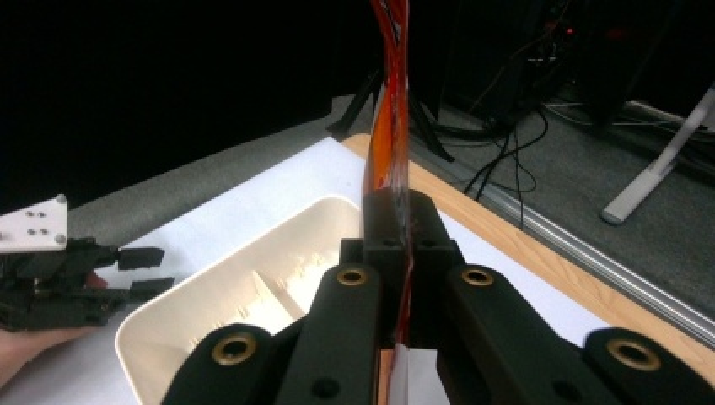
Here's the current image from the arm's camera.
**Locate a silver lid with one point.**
silver lid not visible

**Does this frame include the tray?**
yes

